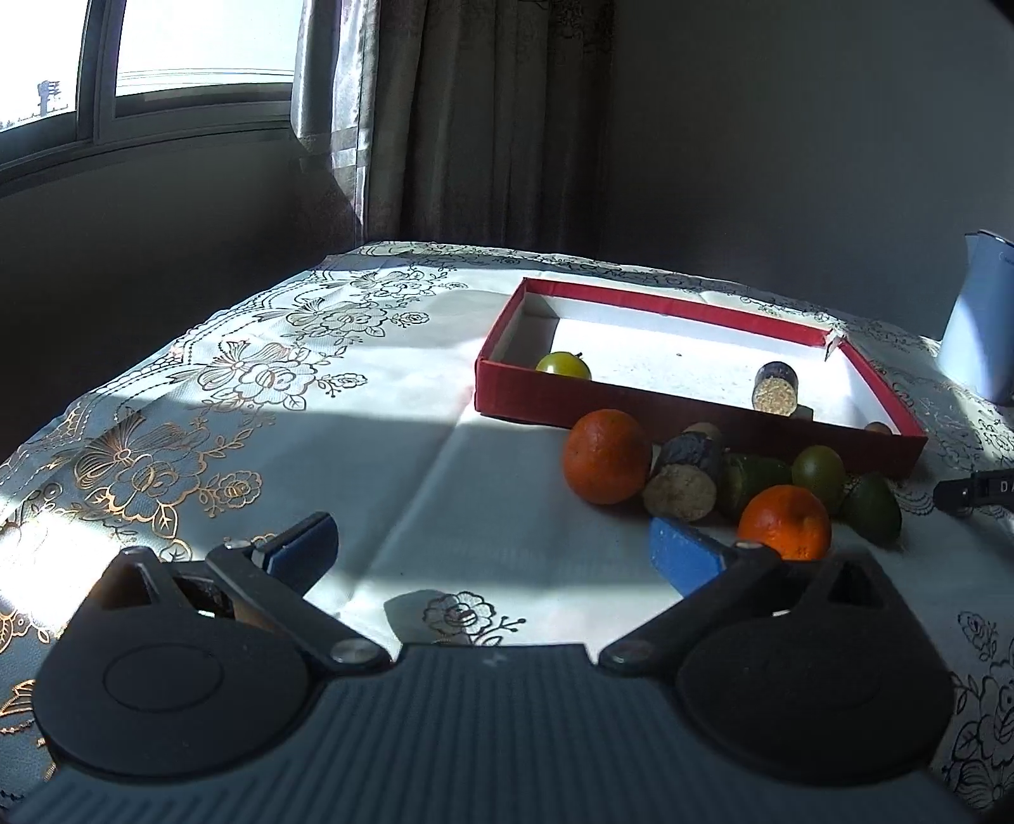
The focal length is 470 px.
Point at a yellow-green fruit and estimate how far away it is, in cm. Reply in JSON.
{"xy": [563, 366], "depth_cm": 26.7}
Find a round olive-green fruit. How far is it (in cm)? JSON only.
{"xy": [818, 471], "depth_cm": 19.9}
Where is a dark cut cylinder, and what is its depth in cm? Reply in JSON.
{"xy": [775, 388], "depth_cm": 27.5}
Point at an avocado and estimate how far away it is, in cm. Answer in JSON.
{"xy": [875, 509], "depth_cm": 18.2}
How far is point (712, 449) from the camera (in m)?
0.202
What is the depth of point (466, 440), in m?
0.252
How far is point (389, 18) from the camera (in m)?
0.551
